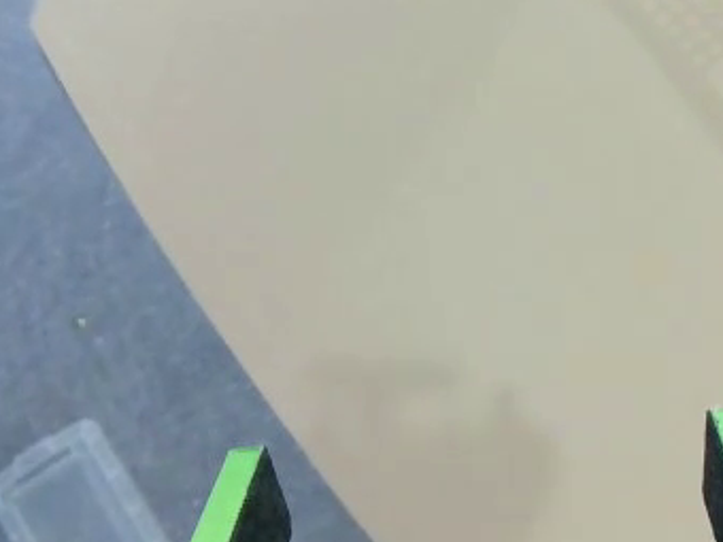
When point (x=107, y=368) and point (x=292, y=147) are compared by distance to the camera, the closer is point (x=292, y=147).
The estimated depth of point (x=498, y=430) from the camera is 45 cm.
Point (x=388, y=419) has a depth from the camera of 46 cm.
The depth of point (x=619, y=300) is 44 cm.
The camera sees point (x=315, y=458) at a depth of 46 cm.
